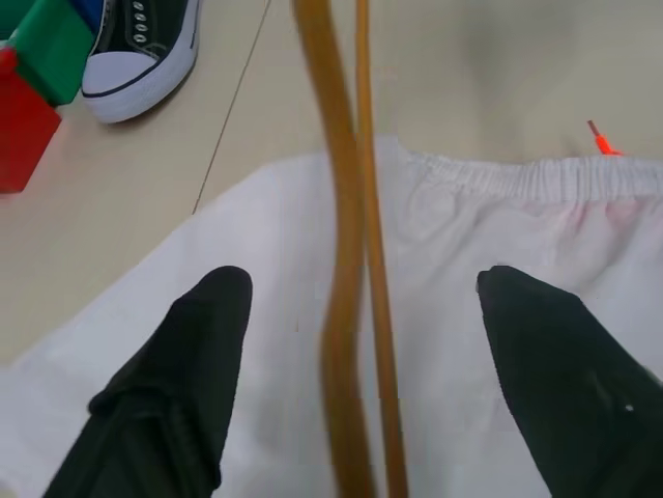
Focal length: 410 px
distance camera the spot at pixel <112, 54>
37.3 cm
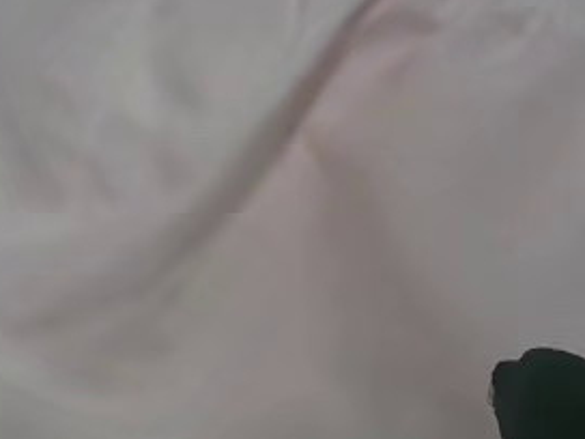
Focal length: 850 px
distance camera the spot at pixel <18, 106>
20.9 cm
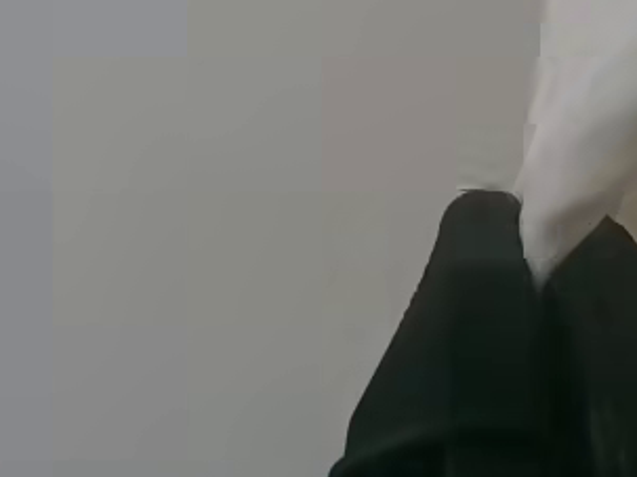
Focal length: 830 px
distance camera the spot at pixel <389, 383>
6.8 cm
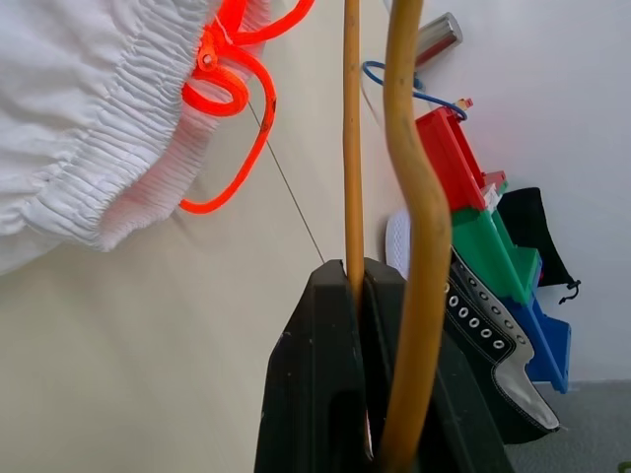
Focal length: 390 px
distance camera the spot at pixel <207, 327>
21.6 cm
